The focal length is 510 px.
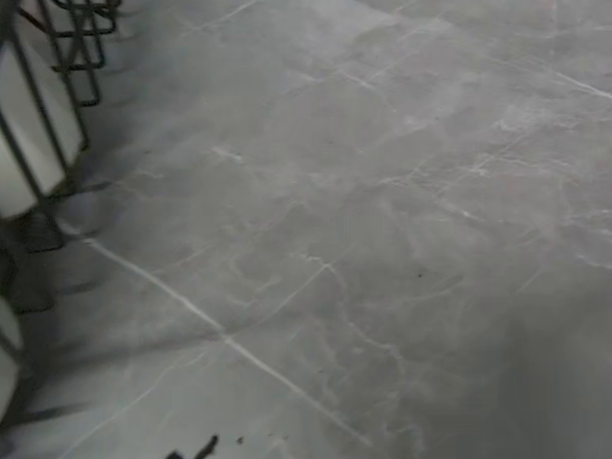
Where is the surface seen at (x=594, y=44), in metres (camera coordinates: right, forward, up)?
(0.163, 0.254, 0.099)

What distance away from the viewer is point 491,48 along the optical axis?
27.0cm

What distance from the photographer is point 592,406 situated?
177 millimetres

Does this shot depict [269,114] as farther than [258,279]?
Yes

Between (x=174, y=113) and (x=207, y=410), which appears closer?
(x=207, y=410)

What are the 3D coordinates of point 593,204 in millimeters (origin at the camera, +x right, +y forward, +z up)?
(133, 212, 10)

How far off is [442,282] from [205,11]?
0.23 metres

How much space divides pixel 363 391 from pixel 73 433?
112 millimetres

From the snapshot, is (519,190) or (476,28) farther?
(476,28)

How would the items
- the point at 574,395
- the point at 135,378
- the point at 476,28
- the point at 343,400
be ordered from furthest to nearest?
the point at 476,28 > the point at 135,378 > the point at 343,400 > the point at 574,395

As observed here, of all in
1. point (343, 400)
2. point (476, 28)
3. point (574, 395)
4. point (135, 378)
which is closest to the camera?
point (574, 395)

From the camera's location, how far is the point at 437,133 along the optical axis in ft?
0.83

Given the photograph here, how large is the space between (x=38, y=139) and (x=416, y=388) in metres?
0.18

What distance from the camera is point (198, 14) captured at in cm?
34.0

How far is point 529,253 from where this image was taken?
0.690 feet

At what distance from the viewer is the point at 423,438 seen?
0.627ft

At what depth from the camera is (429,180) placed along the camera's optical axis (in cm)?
24.1

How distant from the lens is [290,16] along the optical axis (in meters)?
0.32

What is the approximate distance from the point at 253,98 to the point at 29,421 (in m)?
0.17

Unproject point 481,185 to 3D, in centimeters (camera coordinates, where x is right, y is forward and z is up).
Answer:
(8.5, 23.2, 2.0)

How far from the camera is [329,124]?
27.3 centimetres

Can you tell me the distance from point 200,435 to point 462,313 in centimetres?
11.0

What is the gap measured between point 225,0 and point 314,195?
0.16 metres
